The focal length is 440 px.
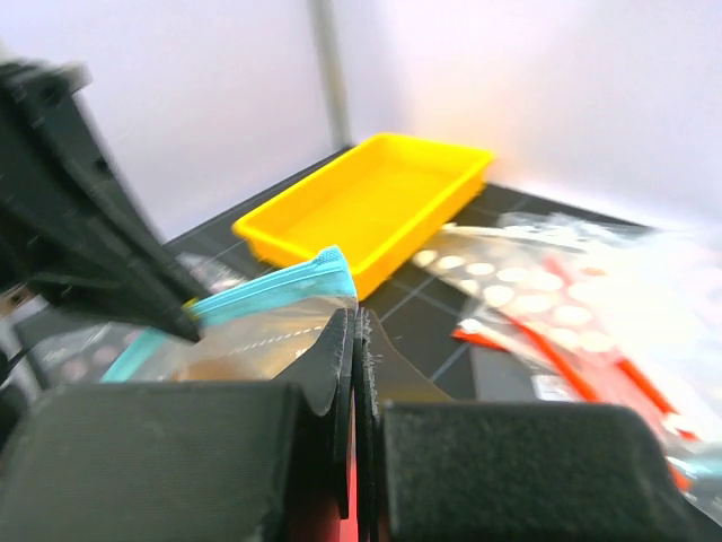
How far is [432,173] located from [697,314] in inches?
18.47

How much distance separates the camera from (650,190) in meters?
0.61

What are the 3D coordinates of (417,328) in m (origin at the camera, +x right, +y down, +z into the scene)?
(0.066, 0.068, 0.528)

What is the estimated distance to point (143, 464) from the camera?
31mm

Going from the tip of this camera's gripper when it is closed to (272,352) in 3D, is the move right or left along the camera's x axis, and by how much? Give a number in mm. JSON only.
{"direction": "left", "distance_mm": 37}

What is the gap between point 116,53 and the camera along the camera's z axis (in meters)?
0.65

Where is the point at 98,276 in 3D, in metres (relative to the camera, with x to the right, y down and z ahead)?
(-0.115, 0.002, 0.190)

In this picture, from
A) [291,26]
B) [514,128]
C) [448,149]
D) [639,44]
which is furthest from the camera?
[291,26]

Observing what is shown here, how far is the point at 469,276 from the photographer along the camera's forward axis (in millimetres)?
544

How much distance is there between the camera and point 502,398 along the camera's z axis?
435mm

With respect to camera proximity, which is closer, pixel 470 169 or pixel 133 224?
pixel 133 224

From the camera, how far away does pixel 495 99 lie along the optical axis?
0.71 m

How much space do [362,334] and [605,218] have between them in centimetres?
64.6

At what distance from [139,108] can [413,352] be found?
58.0 centimetres

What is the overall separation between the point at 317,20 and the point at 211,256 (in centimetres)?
51.5

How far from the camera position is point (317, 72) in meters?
0.91

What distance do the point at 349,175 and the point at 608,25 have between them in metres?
0.44

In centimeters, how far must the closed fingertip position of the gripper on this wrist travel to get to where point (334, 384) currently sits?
6.3

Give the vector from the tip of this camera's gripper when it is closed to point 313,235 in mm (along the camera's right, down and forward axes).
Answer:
(-77, -74, 561)

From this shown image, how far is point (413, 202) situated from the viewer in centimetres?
74.5

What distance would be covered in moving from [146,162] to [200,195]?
0.12 m

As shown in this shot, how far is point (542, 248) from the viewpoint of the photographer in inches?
22.99

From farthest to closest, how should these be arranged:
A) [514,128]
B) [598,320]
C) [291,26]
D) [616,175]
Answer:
[291,26]
[514,128]
[616,175]
[598,320]

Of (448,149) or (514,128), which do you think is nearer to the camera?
(514,128)

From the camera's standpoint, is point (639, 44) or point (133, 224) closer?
point (133, 224)

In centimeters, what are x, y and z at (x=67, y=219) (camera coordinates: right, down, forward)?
(-11.9, -2.0, 17.6)

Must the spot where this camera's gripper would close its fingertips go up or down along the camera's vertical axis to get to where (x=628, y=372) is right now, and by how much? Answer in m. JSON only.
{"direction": "down", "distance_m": 0.078}
